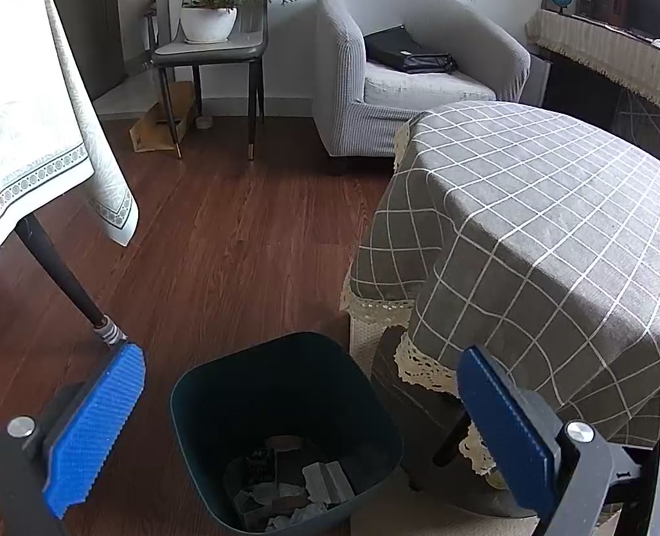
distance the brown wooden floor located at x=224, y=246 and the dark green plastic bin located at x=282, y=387 about 23.1 inches
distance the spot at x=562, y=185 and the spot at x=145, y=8 about 112.5 inches
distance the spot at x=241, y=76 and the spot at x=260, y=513 about 68.5 inches
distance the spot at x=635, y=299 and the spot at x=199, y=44 about 59.7 inches
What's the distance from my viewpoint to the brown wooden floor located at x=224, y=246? about 41.3 inches
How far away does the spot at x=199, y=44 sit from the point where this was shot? about 49.3 inches
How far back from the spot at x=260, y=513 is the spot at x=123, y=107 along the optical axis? about 53.9 inches
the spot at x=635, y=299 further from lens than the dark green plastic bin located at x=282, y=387 no
